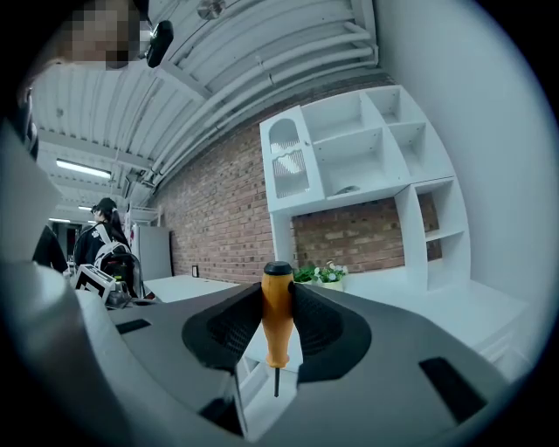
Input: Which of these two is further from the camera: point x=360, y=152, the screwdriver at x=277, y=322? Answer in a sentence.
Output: Between point x=360, y=152 and the screwdriver at x=277, y=322, the more distant from the lens is point x=360, y=152.
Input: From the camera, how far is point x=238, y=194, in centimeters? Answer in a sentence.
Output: Point x=238, y=194 is at a depth of 123 centimeters.
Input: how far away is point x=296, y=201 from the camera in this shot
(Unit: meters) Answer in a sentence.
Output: The range from the camera to point x=296, y=201 is 0.64 meters.
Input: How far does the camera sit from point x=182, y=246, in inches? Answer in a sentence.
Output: The z-distance from the camera to point x=182, y=246 is 65 inches.
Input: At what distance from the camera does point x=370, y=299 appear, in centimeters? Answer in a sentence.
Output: Looking through the camera, point x=370, y=299 is about 50 centimeters away.
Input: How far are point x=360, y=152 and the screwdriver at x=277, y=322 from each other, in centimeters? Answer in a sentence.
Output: The distance separating point x=360, y=152 and the screwdriver at x=277, y=322 is roughly 96 centimeters.
